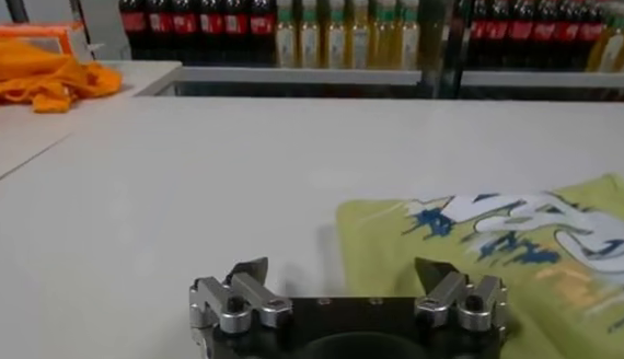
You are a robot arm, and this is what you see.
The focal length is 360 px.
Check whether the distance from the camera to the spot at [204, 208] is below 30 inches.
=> Yes.
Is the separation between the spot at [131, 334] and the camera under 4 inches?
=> No.
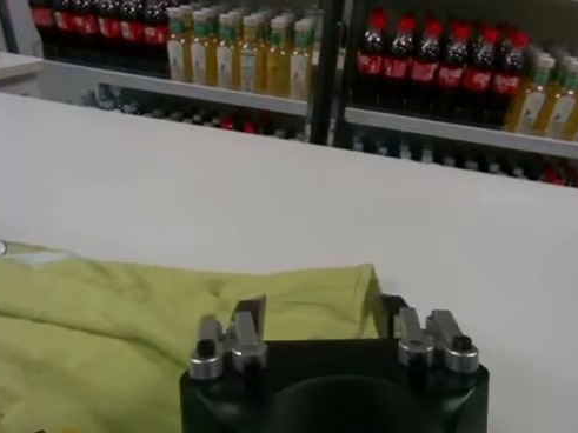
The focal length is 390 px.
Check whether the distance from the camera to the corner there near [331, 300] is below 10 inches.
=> No.
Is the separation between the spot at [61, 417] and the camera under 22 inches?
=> Yes.
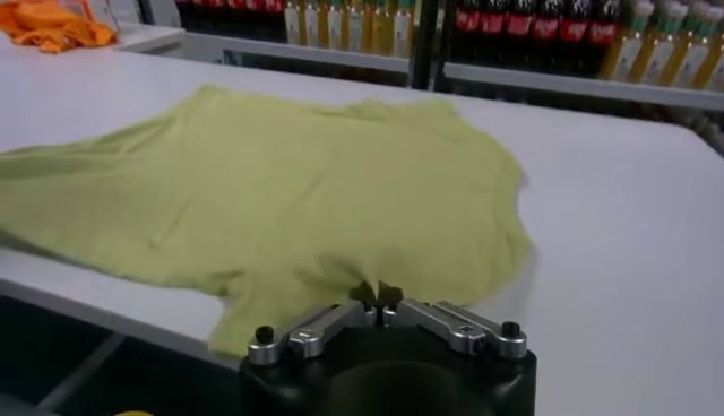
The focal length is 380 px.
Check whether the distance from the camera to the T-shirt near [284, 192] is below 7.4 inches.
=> No.
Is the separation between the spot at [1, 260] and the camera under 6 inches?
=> No.
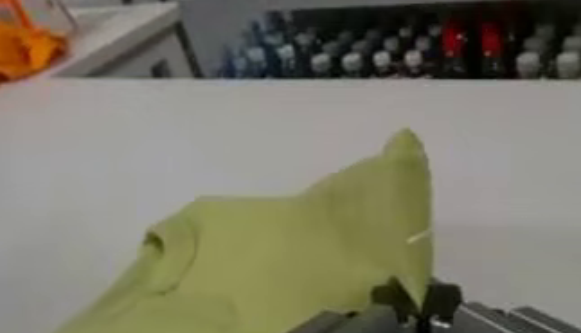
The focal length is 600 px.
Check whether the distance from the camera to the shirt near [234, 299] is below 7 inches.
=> No.
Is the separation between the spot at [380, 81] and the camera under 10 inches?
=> No.
